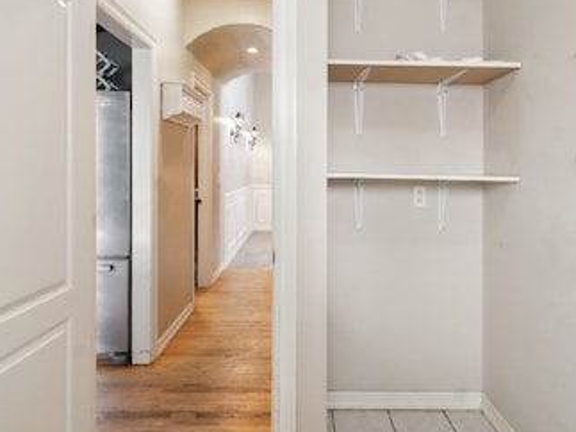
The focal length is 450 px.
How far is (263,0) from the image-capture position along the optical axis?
368cm

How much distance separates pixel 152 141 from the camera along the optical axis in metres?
3.01

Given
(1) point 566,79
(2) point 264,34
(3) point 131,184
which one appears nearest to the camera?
(1) point 566,79

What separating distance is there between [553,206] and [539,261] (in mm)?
261

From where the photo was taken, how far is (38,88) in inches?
56.0

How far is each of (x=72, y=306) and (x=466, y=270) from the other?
6.25 feet

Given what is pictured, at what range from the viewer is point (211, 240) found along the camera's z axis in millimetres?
5165

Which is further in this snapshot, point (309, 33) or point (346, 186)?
point (346, 186)

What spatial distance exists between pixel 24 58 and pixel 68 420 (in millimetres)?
1249

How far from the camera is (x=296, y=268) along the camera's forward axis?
71.4 inches

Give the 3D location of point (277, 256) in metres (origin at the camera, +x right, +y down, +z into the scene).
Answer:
(-0.04, 0.15, 1.84)

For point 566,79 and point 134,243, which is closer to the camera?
point 566,79

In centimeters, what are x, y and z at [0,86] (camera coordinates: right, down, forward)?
(-79, -36, 125)

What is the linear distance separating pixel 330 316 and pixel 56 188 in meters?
1.52

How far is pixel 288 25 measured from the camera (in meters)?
1.70

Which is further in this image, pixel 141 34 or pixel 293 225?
pixel 141 34

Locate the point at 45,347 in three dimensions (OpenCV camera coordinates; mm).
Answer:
(-785, 415, 1563)

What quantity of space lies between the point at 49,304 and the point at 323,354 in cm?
101

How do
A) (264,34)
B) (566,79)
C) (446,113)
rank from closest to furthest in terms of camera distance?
(566,79)
(446,113)
(264,34)

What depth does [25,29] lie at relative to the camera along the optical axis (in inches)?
52.9

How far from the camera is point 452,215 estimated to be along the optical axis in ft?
7.93

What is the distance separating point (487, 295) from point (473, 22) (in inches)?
57.8

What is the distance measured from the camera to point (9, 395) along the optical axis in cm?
139
